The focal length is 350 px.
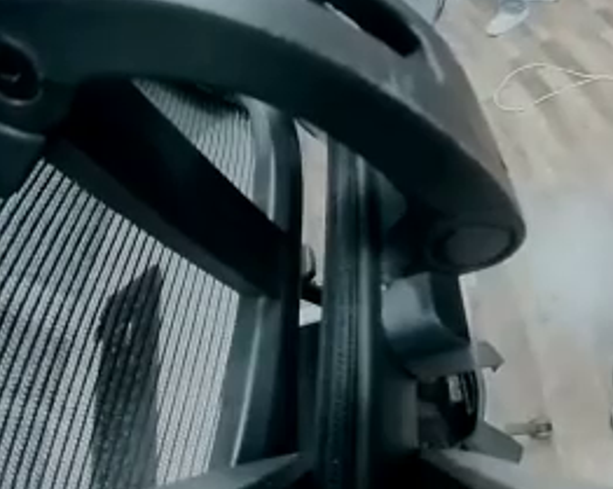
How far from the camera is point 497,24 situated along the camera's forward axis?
1.651 meters

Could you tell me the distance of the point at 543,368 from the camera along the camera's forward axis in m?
0.805

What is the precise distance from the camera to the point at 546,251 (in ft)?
3.161

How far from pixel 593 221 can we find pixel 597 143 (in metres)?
0.339

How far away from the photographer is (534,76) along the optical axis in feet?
4.362

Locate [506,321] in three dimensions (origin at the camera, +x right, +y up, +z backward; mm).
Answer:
(601, -226, -941)

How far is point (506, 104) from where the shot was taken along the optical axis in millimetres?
1345

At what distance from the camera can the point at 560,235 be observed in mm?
958

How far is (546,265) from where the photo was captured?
0.942 meters

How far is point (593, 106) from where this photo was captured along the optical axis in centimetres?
108.7

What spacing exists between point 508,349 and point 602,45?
57.65 inches

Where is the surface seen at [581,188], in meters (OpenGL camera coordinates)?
(0.909, 0.213, -0.979)

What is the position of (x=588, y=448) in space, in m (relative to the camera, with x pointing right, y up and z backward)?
(0.705, -0.504, -0.632)

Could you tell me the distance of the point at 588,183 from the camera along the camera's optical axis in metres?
0.970
